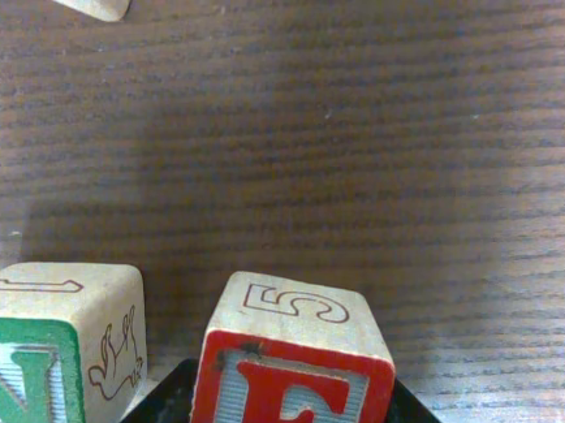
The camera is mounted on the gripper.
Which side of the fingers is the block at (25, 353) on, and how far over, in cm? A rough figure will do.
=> 4 cm to the left.
